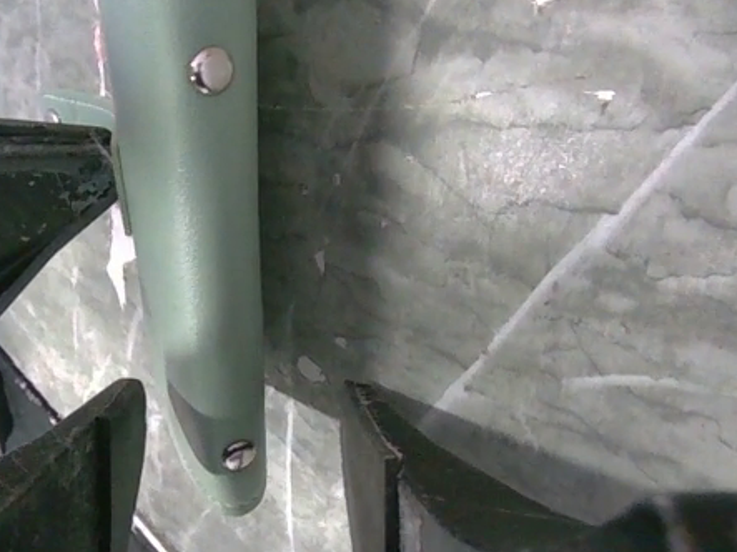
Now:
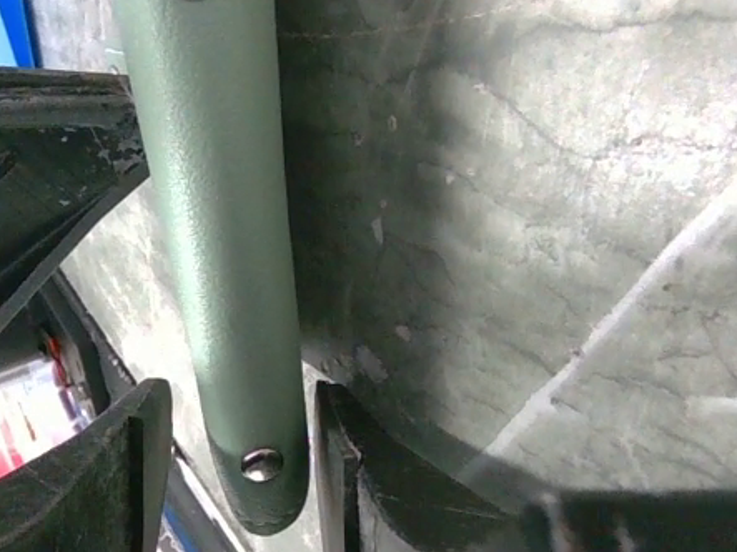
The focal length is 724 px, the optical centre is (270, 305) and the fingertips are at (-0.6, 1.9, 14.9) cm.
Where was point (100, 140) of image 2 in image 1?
[63, 184]
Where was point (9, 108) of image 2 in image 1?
out of view
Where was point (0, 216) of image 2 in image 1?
out of view
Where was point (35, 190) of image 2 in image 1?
[1, 228]
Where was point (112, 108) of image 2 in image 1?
[76, 157]
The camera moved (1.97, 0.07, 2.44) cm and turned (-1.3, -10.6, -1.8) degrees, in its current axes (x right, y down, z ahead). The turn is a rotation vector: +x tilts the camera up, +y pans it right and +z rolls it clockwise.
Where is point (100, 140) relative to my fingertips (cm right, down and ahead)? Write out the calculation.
Match in image 1: (63, 184)
Lens distortion: small
Corrected for the turn = (63, 184) rotated by (1.3, 10.6, 1.8) degrees = (206, 167)
Shift in x = 206 - 100 = 106 px
Pixels from centre = 206 - 270 = -64 px
Depth = (focal length * move right - pixels from centre * move ahead) / shift = (724 * 1.97 - (-64) * 2.44) / 106 = (1426.28 - (-156.16)) / 106 = 1582.44 / 106 = 14.9 cm
Right of the camera = (x - centre x) * depth / focal length = (100 - 270) * 14.9 / 724 = -3.5 cm
Down from the camera = (y - centre y) * depth / focal length = (140 - 305) * 14.9 / 724 = -3.4 cm
From the fingertips = (right, down, depth) - fingertips = (-3.5, -3.4, 14.9) - (-0.6, 1.9, 14.9) = (-2.9, -5.3, 0.0) cm
Between the fingers? no
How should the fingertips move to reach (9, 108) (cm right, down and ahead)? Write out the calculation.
Match in image 1: out of view, so can't triangulate
Depth ≈ 13.9 cm
Right of the camera = (x - centre x) * depth / focal length = (9 - 270) * 13.9 / 724 = -5.0 cm
Down from the camera = (y - centre y) * depth / focal length = (108 - 305) * 13.9 / 724 = -3.8 cm
From the fingertips = (right, down, depth) - fingertips = (-5.0, -3.8, 13.9) - (-0.6, 1.9, 14.9) = (-4.4, -5.7, -1.0) cm
Between the fingers? no
